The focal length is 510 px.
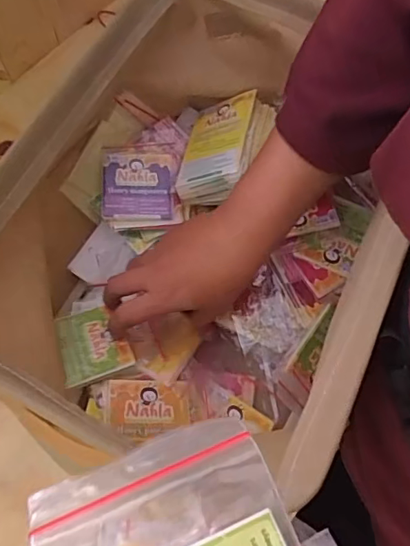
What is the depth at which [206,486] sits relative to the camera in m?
0.16

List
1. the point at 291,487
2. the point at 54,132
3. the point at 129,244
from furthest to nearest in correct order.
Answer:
the point at 129,244, the point at 54,132, the point at 291,487

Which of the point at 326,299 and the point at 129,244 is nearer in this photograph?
the point at 326,299

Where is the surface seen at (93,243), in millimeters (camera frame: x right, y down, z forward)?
(-102, -27, 461)

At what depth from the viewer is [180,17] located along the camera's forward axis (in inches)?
16.73

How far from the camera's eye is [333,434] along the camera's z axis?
10.46 inches

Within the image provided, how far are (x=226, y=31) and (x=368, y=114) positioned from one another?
7.60 inches

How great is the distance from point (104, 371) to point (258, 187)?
18.5cm

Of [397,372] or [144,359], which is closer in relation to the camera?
[397,372]

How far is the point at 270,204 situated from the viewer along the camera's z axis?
1.111 ft

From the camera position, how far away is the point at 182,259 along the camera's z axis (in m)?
0.37

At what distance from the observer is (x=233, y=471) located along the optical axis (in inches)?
6.29

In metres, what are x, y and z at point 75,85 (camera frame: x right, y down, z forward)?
(-0.092, -0.133, 0.351)

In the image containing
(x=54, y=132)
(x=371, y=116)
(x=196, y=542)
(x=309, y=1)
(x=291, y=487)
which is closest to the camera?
(x=196, y=542)

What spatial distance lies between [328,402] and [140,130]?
1.045ft

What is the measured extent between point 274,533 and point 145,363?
0.873 ft

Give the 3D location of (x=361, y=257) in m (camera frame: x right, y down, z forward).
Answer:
(0.106, -0.011, 0.348)

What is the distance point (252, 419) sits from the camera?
0.42 m

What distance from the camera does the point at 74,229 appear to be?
467 millimetres

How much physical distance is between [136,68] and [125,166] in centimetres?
8.7

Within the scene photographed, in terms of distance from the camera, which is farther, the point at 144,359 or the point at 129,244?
the point at 129,244

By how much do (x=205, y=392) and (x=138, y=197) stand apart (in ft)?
0.59

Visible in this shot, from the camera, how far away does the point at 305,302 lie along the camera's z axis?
1.374 ft
